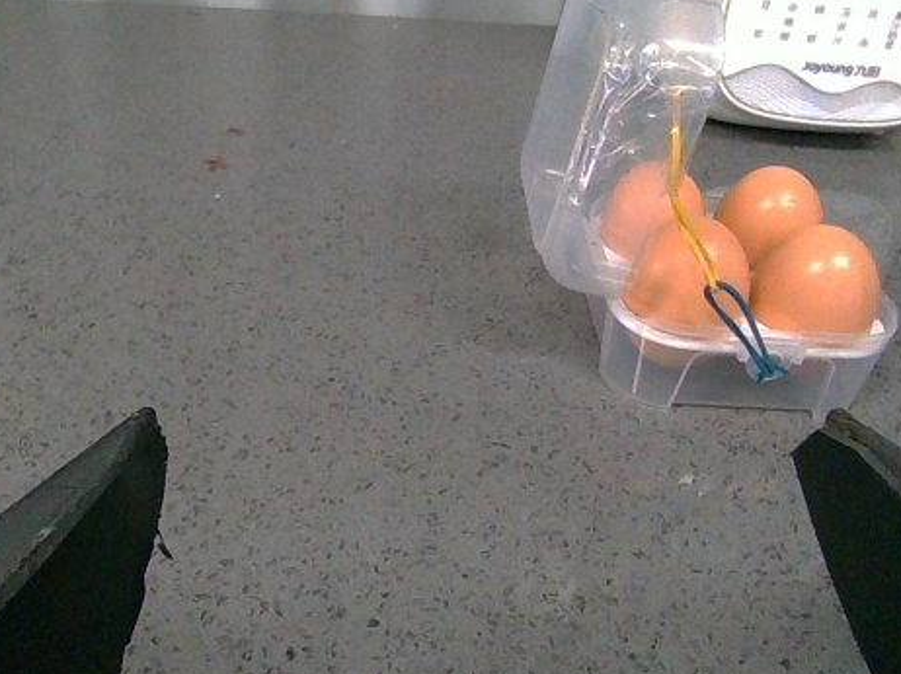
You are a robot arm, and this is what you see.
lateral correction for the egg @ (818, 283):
Right
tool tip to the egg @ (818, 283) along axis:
14.1 cm
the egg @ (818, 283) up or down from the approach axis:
Down
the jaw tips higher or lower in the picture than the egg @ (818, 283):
Lower
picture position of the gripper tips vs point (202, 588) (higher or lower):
Higher
